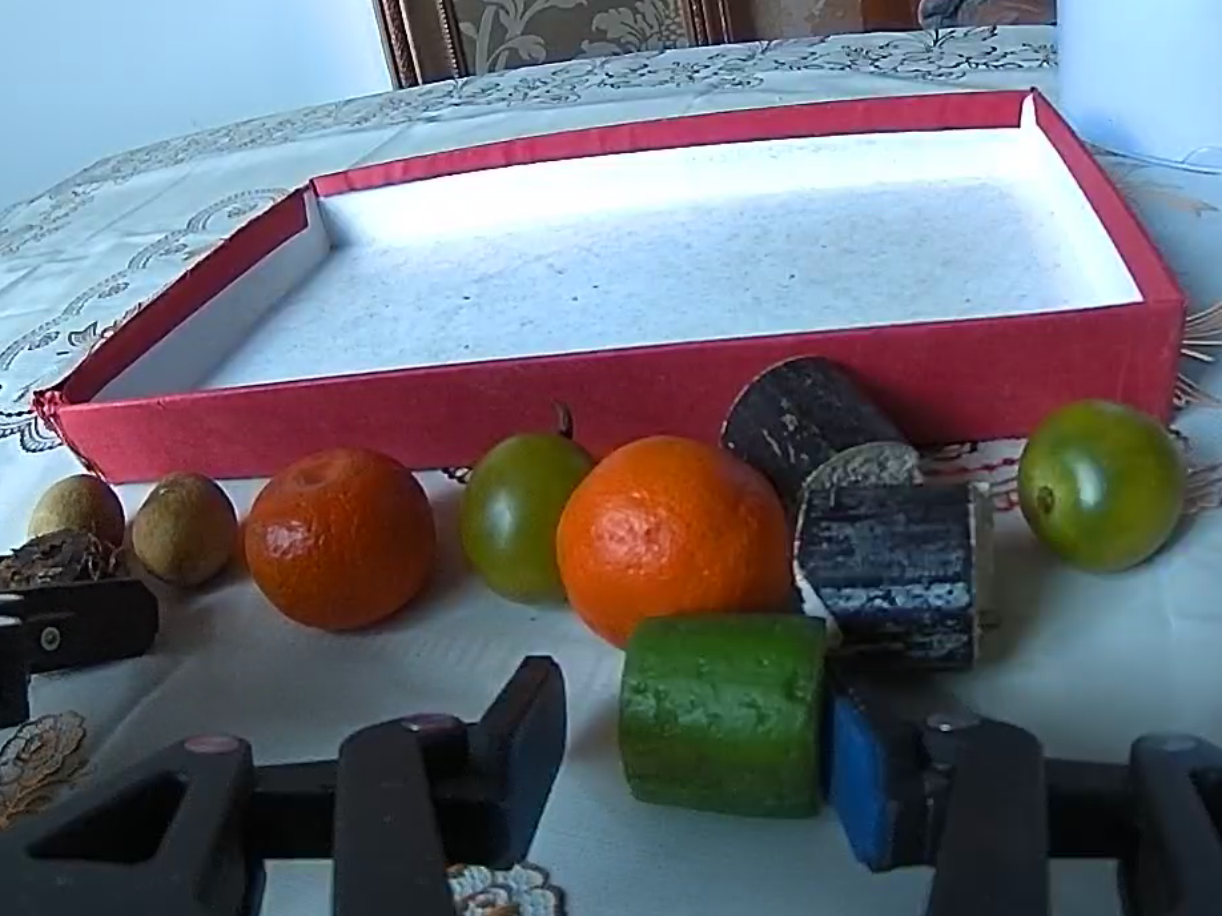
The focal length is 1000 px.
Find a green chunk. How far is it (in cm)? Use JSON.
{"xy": [722, 714], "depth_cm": 14.0}
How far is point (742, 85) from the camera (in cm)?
56.4
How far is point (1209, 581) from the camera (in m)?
0.175
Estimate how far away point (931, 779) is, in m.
0.090
